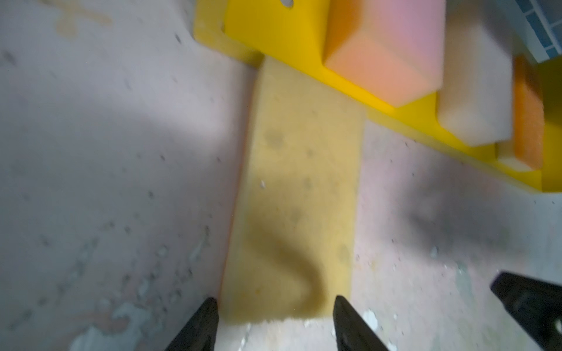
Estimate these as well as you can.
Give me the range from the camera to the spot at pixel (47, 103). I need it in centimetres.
It's about 7.5 centimetres away.
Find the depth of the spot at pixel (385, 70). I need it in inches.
Around 4.4 inches.
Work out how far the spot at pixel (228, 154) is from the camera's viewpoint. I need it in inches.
It's about 4.1 inches away.
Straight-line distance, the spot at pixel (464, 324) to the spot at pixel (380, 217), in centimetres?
About 17.2 centimetres.
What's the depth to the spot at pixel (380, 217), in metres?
It's roughly 0.155 metres from the lens.
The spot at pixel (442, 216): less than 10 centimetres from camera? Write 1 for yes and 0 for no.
0
